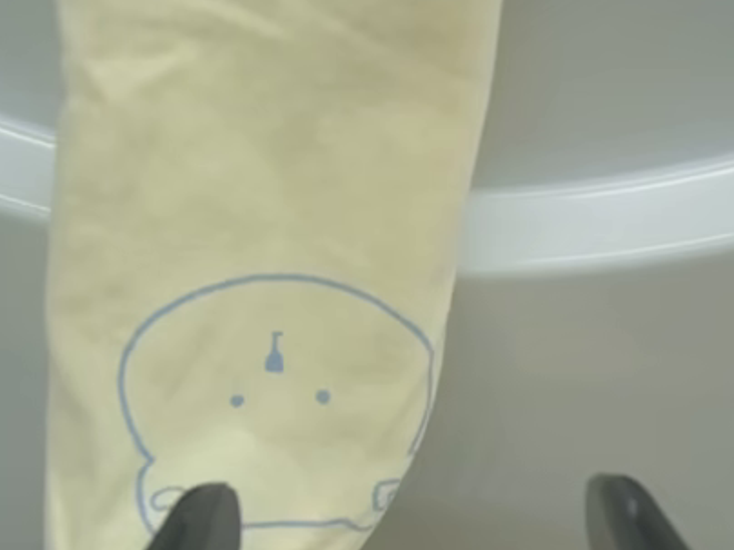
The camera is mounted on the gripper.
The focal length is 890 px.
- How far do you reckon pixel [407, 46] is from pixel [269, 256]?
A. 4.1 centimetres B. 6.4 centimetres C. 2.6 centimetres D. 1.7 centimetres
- A
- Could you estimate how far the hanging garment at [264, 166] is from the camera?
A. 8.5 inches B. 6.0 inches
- B
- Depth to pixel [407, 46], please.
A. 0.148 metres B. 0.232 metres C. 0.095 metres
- A
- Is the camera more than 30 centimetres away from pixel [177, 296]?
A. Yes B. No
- B
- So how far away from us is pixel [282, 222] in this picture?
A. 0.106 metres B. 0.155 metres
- B
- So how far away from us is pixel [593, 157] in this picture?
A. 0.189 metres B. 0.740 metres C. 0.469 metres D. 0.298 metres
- A
